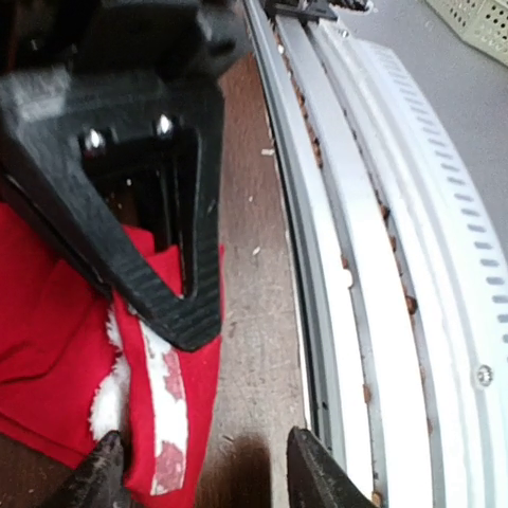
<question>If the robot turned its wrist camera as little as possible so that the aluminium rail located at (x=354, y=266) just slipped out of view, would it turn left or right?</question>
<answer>left</answer>
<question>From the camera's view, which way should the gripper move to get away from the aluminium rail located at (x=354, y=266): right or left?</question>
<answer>left</answer>
